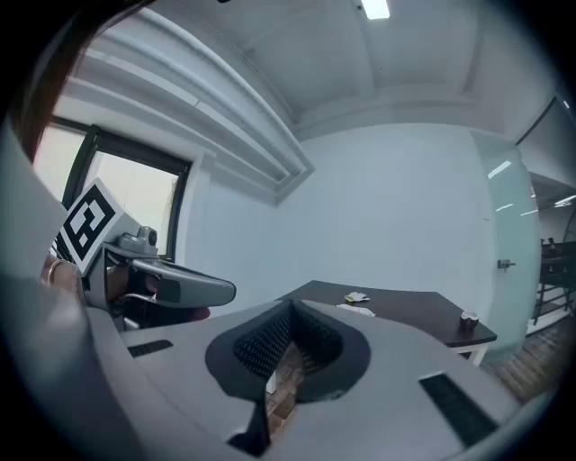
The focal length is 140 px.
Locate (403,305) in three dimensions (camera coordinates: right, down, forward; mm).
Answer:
(809, 528, 724)

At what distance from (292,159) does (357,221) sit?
1.088 meters

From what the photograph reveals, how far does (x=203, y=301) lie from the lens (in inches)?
4.16

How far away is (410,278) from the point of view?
1023 mm

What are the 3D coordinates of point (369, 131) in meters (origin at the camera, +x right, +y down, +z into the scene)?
(1.064, -1.333, 1.416)

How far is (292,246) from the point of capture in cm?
174.3

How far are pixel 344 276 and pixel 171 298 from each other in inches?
59.57

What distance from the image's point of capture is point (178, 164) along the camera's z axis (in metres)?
1.056

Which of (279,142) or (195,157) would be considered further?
(279,142)

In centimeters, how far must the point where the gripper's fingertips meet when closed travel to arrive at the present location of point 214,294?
6.7

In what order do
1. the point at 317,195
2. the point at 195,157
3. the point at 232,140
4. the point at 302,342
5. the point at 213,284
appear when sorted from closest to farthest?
the point at 302,342, the point at 213,284, the point at 195,157, the point at 232,140, the point at 317,195

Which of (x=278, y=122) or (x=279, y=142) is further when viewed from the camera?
(x=279, y=142)

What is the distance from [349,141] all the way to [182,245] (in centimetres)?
221.4

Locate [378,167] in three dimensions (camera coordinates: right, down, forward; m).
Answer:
(1.021, -0.726, 1.319)

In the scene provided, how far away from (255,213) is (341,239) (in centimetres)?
106.1

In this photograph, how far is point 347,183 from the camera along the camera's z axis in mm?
1485

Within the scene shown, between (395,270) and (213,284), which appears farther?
(395,270)

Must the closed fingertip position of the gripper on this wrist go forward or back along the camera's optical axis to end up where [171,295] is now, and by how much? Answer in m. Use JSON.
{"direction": "back", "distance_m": 0.022}

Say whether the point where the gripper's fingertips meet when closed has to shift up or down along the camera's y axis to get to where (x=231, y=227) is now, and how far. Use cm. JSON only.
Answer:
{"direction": "up", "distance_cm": 9.3}

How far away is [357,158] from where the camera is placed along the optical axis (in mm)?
1454

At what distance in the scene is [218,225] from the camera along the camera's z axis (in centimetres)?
122.8

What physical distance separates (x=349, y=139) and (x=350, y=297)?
188.1 cm

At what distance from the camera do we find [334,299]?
940 millimetres

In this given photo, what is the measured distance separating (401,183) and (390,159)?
0.322 metres

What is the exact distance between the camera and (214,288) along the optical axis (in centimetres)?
11.7

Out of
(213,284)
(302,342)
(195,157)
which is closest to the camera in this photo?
(302,342)

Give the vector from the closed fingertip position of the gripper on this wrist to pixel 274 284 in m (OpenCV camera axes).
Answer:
(-0.206, 0.697, 1.711)
